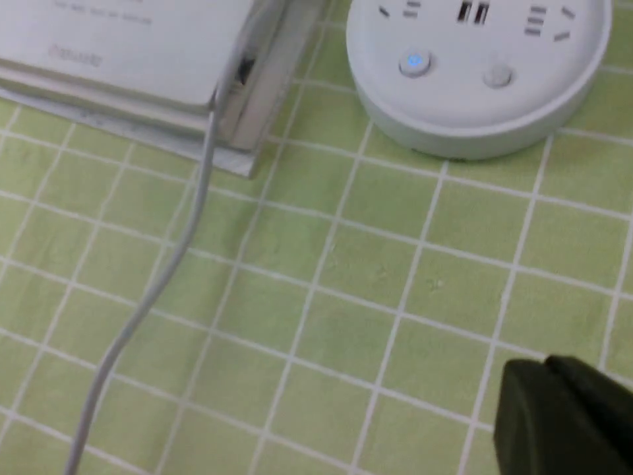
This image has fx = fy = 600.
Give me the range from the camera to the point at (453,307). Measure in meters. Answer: 0.299 meters.
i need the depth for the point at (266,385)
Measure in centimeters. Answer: Its depth is about 30.6 centimeters.
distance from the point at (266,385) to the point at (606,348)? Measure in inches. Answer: Approximately 6.5 inches.
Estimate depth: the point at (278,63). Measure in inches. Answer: Somewhere near 14.1 inches.
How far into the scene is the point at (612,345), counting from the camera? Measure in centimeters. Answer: The depth is 27.8 centimeters.
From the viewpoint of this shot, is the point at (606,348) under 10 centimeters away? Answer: No
